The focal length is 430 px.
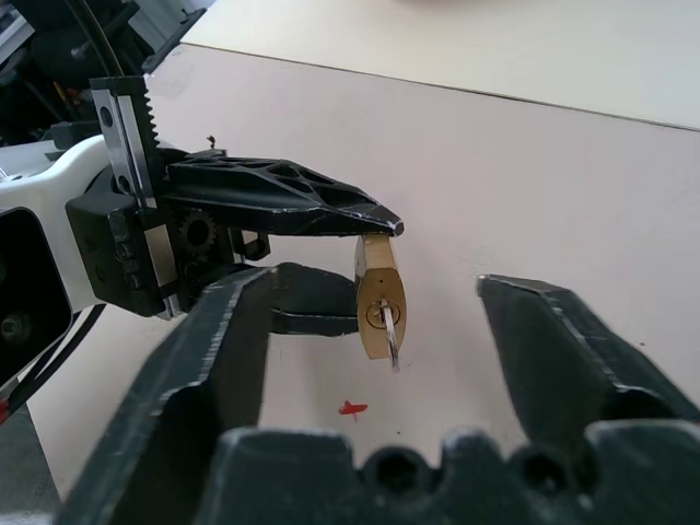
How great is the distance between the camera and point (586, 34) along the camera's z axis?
0.287 meters

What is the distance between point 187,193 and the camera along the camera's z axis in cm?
13.2

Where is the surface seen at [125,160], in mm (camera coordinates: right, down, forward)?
(-61, -28, 120)

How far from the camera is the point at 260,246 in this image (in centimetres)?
17.5

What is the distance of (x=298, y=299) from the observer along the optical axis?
13.3cm

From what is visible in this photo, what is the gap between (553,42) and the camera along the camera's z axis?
0.973 ft

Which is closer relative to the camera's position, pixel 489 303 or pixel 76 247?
pixel 489 303

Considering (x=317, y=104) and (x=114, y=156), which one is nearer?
(x=114, y=156)

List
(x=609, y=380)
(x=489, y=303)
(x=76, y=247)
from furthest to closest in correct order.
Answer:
(x=76, y=247)
(x=489, y=303)
(x=609, y=380)

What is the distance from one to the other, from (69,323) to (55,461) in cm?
22.9

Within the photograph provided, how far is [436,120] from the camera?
30.3 centimetres

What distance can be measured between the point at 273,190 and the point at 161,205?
0.115ft

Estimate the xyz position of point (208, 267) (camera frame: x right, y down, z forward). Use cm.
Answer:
(-4.6, 0.2, 14.7)

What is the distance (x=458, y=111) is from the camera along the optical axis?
0.299 meters

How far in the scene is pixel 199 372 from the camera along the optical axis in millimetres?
67

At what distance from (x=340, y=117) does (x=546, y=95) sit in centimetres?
15.4

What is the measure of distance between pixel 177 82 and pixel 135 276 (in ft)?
1.661

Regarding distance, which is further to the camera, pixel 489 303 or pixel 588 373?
pixel 489 303

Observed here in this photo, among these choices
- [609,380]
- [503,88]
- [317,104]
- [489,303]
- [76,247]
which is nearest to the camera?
[609,380]

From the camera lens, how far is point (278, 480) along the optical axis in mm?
51

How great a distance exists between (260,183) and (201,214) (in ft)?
0.082

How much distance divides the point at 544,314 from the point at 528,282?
19 millimetres

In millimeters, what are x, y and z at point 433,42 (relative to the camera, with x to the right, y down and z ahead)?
(73, -180, 354)
